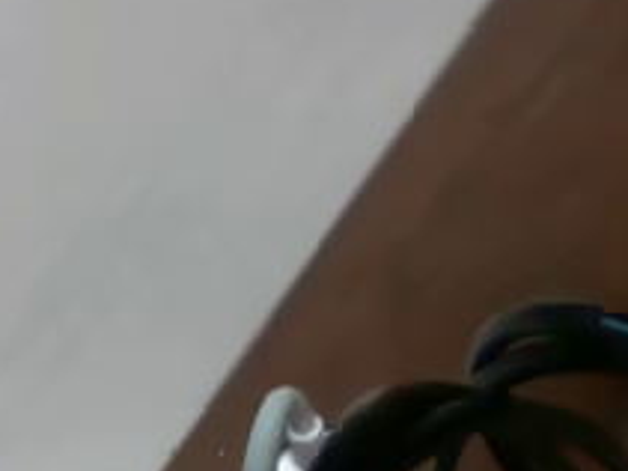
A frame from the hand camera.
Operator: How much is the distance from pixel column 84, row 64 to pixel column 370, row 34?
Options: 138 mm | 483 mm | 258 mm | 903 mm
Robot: 258 mm
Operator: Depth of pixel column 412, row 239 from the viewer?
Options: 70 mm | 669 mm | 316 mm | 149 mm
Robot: 669 mm
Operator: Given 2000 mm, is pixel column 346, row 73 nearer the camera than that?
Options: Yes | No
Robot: Yes
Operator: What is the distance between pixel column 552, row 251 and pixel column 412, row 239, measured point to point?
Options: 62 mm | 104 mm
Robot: 104 mm
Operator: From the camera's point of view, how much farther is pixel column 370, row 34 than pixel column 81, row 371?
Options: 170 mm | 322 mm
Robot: 170 mm
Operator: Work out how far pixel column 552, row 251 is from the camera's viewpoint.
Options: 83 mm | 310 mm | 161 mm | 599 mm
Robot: 599 mm
